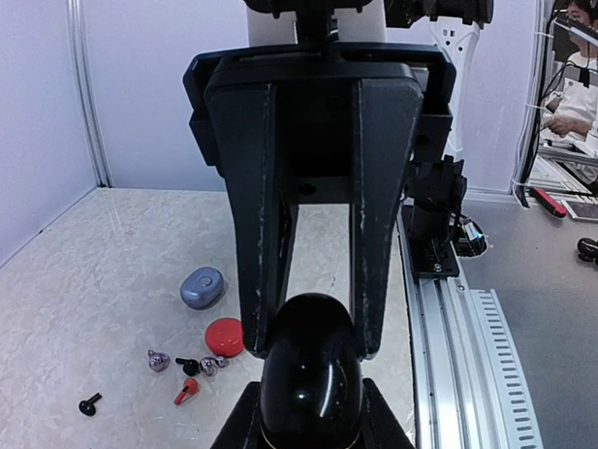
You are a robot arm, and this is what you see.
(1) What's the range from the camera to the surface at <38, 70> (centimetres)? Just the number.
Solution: 54.1
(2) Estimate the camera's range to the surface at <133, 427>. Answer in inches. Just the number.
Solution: 10.5
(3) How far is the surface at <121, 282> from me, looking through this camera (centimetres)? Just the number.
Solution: 45.6
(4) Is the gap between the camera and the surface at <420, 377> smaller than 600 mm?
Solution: Yes
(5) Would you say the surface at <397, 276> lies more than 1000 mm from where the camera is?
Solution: No
